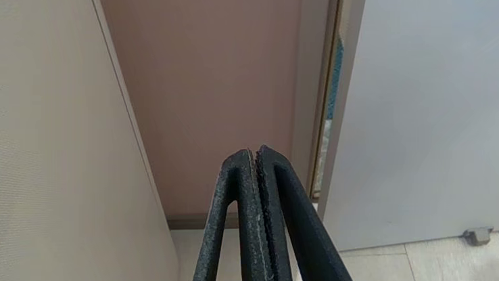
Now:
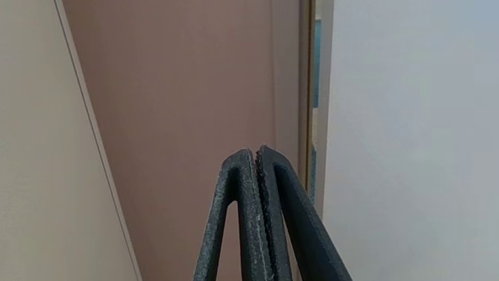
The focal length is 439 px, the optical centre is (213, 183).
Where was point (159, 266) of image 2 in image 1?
[167, 152]
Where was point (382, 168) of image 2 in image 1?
[416, 60]
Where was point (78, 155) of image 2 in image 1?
[77, 35]
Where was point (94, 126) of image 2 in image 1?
out of view
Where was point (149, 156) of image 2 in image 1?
[157, 35]
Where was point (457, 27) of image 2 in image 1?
out of view
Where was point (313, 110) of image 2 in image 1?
out of view
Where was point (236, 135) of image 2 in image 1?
[255, 13]
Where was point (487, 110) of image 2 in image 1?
out of view
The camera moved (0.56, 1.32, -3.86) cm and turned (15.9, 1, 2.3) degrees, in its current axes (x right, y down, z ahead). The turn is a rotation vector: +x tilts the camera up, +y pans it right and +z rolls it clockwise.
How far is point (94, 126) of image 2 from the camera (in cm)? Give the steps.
Same point in image 1: out of view, so can't triangulate
Depth ≈ 52.6 cm
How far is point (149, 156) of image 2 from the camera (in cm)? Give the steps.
Same point in image 1: (157, 35)
Lens distortion: small
With the camera's turn undone = (157, 35) rotated by (-15.9, -1, -2.3) degrees = (149, 164)
Shift in y = 164 - 156 = 8 px, too small to triangulate
Depth ≈ 68.3 cm
